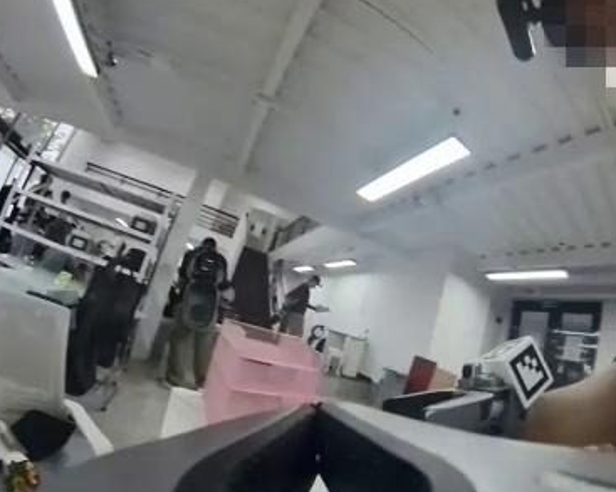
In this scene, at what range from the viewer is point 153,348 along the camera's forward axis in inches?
119.37

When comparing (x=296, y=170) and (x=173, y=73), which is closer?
(x=173, y=73)

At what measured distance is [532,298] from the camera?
396.2cm

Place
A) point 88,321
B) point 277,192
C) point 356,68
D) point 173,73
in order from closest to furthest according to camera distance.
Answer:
point 88,321 < point 356,68 < point 173,73 < point 277,192

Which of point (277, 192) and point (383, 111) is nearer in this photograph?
point (383, 111)

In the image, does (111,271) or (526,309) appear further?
(526,309)

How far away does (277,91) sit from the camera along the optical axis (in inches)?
84.21

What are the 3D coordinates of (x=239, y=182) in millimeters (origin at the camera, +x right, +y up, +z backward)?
(-972, 922, -3537)

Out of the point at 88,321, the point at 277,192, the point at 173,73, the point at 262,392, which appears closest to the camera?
the point at 262,392

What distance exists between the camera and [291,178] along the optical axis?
3.536m

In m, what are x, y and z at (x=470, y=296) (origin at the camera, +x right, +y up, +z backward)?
(2.740, -0.783, -3.760)

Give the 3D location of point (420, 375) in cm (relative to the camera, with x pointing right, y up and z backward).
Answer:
(157.2, -175.3, -303.0)

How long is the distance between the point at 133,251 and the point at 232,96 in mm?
1931

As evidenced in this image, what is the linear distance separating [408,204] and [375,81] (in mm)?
1670

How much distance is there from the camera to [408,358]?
3.470 m

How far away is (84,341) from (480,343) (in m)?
5.197

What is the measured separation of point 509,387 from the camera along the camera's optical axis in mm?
207

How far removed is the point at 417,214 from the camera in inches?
118.36

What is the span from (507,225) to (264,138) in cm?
318.1

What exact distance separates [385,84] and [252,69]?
1092 mm

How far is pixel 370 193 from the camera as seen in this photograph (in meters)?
2.524

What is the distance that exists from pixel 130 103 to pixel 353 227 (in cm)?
358.3

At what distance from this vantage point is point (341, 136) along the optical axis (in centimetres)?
248.4
